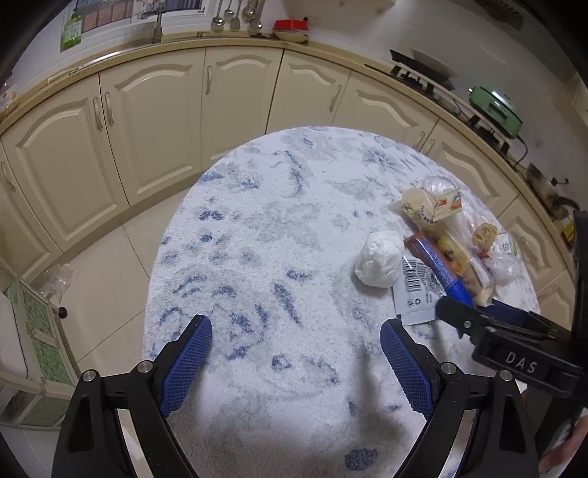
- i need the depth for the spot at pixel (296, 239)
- ~6.7 in.
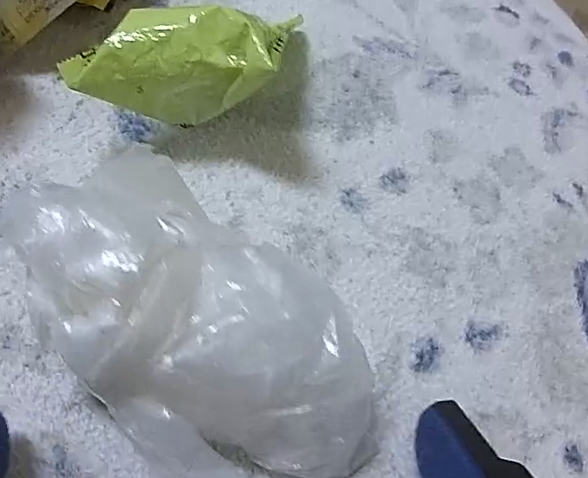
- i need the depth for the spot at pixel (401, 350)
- ~5.0 in.
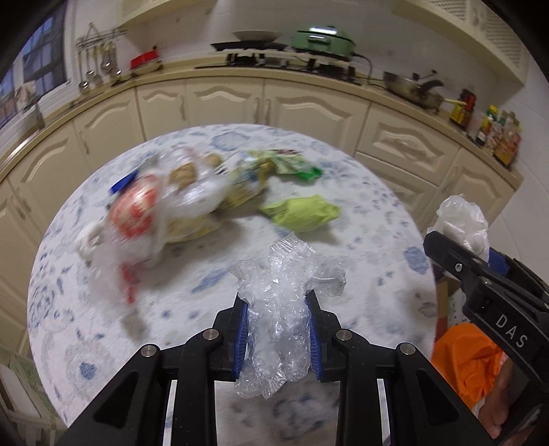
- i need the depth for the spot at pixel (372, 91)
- ~22.7 in.
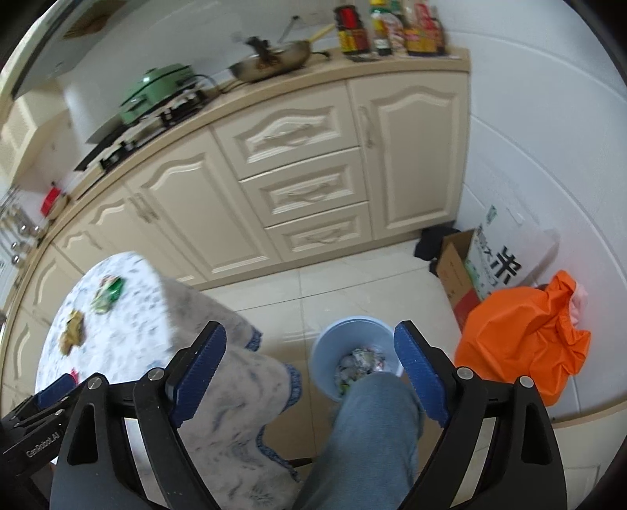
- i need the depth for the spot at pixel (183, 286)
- ~12.8 in.
